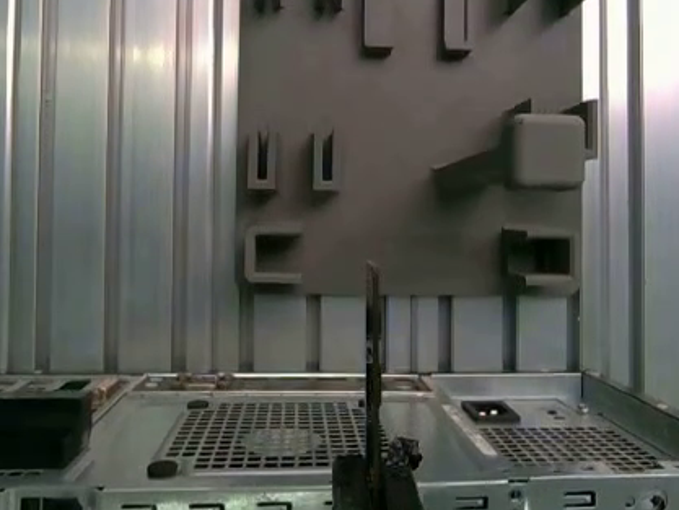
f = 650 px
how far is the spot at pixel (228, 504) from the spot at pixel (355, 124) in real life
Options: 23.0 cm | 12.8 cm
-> 23.0 cm
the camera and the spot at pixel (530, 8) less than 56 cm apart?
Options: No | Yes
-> Yes
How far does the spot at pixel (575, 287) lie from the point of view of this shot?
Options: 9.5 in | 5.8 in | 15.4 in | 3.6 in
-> 15.4 in
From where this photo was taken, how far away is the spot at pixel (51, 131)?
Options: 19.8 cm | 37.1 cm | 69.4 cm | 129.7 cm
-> 37.1 cm
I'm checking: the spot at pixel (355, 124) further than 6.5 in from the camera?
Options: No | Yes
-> Yes
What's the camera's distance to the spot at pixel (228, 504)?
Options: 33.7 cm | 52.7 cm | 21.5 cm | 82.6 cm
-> 21.5 cm
